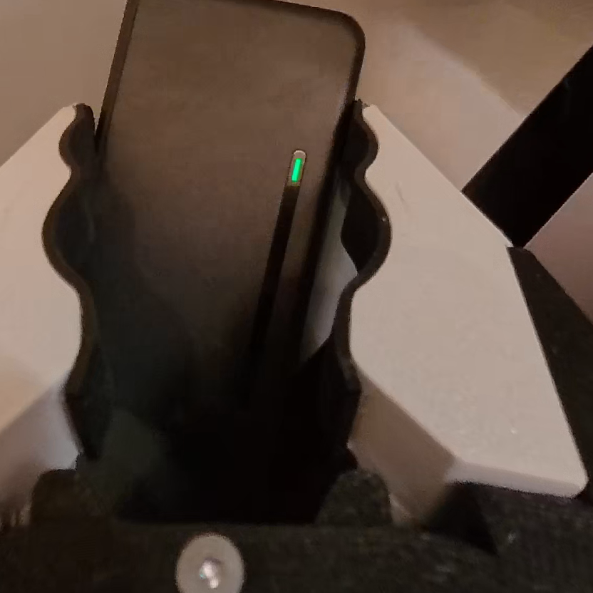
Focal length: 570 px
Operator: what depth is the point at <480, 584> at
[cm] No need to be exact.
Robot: 6 cm
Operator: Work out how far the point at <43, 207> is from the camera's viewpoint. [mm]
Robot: 94 mm
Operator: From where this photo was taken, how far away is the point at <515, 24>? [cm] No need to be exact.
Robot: 14 cm
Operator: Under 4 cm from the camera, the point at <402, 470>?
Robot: No
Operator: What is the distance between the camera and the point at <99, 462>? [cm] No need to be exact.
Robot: 14 cm
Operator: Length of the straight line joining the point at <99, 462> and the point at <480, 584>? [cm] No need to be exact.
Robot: 10 cm
